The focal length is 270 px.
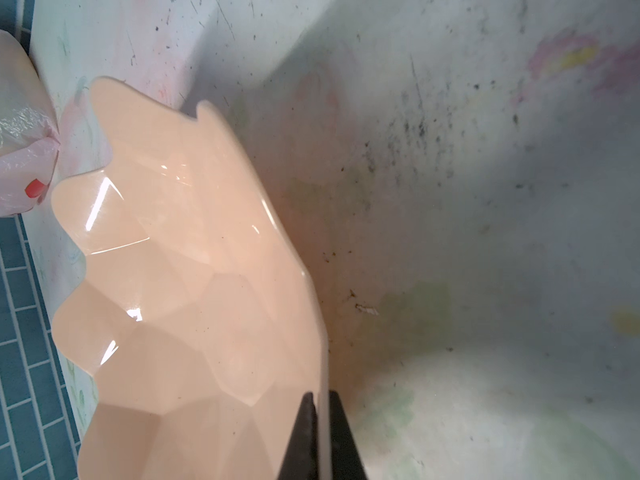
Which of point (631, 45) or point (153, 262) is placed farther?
point (153, 262)

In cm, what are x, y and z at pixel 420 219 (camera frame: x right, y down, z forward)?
(4.0, -0.7, 10.8)

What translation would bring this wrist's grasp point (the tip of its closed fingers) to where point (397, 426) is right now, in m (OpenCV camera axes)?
(0.038, 0.026, 0.030)

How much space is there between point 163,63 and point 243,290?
6.73 inches

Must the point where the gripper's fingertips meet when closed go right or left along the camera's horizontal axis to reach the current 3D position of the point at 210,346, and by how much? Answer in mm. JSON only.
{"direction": "left", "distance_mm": 75}

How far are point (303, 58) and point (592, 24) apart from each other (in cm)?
10.2

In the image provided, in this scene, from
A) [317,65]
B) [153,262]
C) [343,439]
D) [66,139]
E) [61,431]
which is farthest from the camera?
[61,431]

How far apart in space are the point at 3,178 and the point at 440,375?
1.881 ft

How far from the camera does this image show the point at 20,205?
45.1 cm

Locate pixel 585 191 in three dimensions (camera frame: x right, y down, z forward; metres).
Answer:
(0.078, -0.013, 0.080)

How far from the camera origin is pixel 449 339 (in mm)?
106

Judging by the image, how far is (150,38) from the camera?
21.0cm

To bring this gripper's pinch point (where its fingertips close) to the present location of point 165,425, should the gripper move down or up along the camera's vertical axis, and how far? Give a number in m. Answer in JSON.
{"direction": "down", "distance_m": 0.070}

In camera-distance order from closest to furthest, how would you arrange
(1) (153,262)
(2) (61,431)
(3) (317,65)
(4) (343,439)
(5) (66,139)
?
1. (4) (343,439)
2. (3) (317,65)
3. (1) (153,262)
4. (5) (66,139)
5. (2) (61,431)

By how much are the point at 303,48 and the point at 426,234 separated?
100 millimetres

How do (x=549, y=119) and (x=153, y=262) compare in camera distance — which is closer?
(x=549, y=119)

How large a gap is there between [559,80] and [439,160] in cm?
3.7

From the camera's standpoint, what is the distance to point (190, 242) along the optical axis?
0.585ft

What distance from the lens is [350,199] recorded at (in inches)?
4.91

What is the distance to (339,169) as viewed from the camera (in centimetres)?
12.6

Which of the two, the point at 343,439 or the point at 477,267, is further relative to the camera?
the point at 477,267

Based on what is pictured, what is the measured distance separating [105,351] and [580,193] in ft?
0.923

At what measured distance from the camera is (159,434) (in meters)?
0.184

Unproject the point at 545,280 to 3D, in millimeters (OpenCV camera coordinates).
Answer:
(73, 12, 88)

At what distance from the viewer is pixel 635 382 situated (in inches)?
3.05

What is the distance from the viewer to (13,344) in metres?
0.585

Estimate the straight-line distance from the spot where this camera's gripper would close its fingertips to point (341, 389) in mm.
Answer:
51
